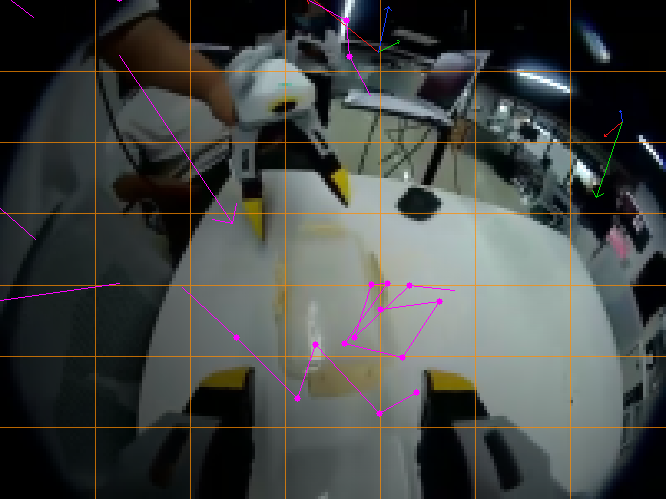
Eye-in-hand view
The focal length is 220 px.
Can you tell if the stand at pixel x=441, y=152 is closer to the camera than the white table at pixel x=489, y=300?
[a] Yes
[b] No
[b] No
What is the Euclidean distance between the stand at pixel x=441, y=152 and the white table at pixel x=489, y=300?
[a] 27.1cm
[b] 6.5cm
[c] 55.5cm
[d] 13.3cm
[c] 55.5cm
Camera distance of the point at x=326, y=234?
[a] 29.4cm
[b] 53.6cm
[a] 29.4cm
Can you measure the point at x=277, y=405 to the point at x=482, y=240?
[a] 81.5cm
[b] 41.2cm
[b] 41.2cm
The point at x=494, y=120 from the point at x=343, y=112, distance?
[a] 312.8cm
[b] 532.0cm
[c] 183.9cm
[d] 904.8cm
[a] 312.8cm
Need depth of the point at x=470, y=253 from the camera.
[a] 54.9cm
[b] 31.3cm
[b] 31.3cm
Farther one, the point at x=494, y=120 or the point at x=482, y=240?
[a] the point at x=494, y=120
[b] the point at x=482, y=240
[a] the point at x=494, y=120
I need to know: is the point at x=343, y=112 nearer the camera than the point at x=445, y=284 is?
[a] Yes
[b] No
[b] No
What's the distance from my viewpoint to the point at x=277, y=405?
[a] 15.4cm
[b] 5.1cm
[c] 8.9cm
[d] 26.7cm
[a] 15.4cm
